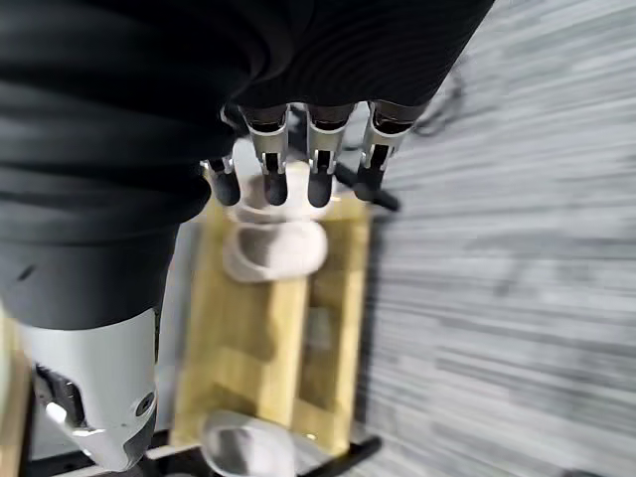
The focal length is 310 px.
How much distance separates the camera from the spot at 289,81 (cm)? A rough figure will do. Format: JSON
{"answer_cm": 8}

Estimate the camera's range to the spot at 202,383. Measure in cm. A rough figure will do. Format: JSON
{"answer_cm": 63}

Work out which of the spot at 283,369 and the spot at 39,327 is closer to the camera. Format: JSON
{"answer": "spot at 39,327"}

